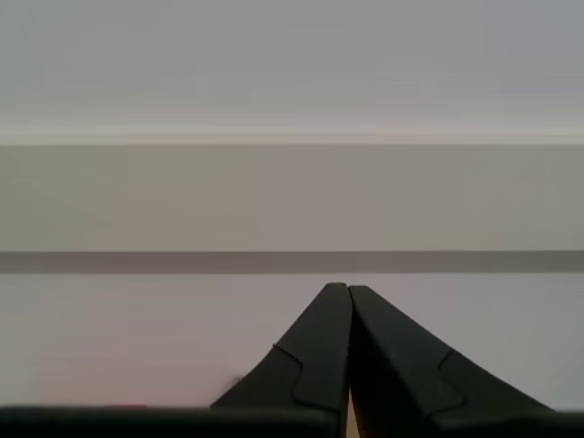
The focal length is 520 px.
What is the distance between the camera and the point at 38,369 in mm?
492

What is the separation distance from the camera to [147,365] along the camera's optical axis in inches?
19.23

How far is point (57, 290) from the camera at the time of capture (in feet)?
1.52

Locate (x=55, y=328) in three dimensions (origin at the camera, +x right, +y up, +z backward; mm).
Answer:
(-217, -101, -477)

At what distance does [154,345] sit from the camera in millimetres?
480

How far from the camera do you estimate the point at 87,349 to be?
485mm

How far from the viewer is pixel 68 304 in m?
0.47

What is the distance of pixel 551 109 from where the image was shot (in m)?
0.35

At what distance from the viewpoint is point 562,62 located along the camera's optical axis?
33.5 cm

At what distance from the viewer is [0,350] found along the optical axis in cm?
48.5
